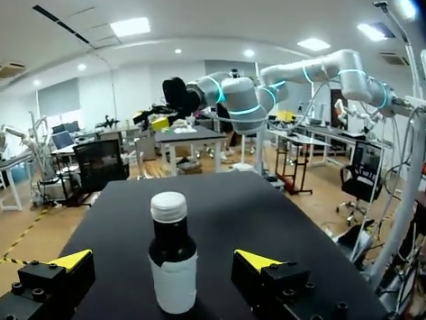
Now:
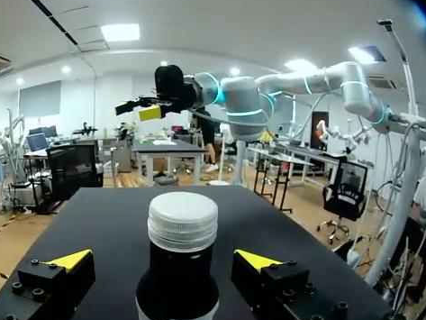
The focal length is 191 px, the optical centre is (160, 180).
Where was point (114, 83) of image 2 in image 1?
[131, 74]
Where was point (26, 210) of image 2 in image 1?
[57, 204]
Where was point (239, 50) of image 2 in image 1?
[250, 32]
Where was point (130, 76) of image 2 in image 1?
[146, 66]
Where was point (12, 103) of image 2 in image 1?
[31, 104]
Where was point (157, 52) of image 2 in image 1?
[169, 42]
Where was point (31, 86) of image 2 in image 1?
[49, 86]
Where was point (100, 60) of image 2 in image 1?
[114, 55]
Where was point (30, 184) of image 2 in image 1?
[58, 179]
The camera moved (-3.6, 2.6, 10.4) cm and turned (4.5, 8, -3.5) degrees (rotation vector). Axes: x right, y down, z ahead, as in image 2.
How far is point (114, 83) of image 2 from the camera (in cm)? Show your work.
Same point in image 1: (131, 74)
Lens distortion: too large to triangulate
Depth by eye ~ 372.5 cm
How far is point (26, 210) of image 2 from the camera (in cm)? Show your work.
Same point in image 1: (57, 204)
Lens distortion: too large to triangulate
Depth by eye ~ 226.9 cm
